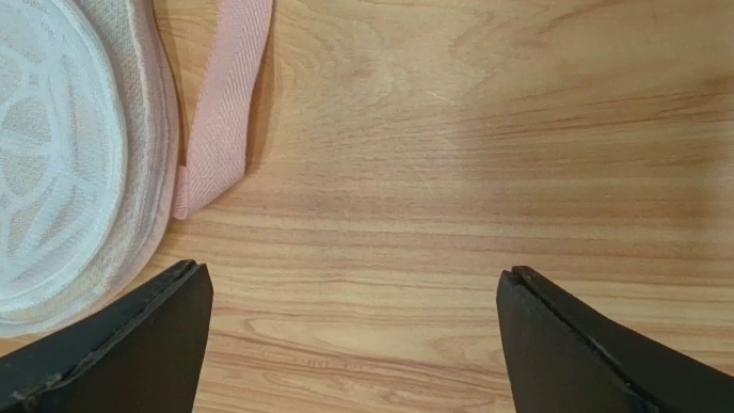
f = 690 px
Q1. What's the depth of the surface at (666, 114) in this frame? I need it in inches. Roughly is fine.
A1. About 7 in

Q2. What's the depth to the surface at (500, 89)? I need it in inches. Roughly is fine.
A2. About 8 in

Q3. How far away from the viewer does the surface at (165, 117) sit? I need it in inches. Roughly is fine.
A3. About 10 in

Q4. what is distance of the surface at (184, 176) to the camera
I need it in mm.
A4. About 261 mm

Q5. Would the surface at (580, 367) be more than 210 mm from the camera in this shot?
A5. No

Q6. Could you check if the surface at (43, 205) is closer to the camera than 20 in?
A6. Yes

